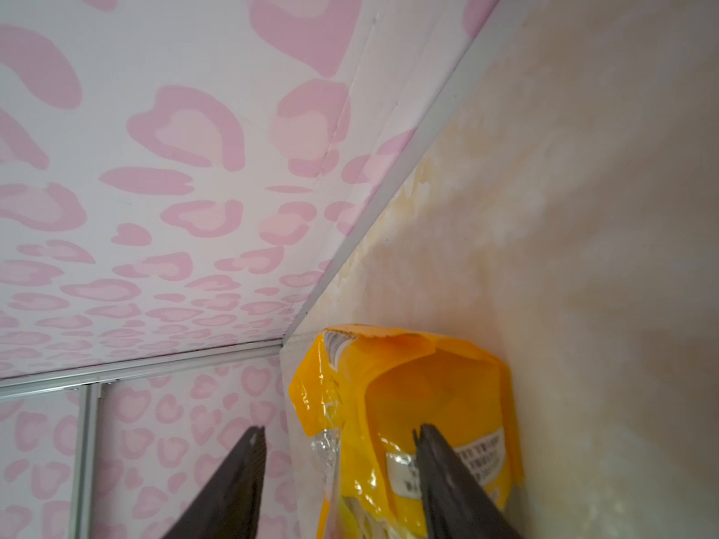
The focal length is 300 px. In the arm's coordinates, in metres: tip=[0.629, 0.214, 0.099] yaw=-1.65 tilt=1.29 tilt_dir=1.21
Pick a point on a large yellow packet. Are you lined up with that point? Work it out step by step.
Large yellow packet: pixel (453, 390)
Spot straight below the gripper: (458, 414)
Error right in the image ≈ -0.007 m
Error up in the image ≈ 0.004 m
Image right, in the arm's axes = (cos(yaw), sin(yaw)) = (cos(-1.65), sin(-1.65)) = (-0.079, -0.997)
Image up, in the arm's axes = (-sin(yaw), cos(yaw)) = (0.997, -0.079)
Move = error right * image right + error up * image up = -0.007 * (-0.079, -0.997) + 0.004 * (0.997, -0.079) = (0.005, 0.007) m
New position = tip + move = (0.629, 0.214) + (0.005, 0.007) = (0.634, 0.221) m
Distance to move = sqrt(0.005^2 + 0.007^2) = 0.009 m
Lined up (within 0.02 m)? 0.009 < 0.02, so yes
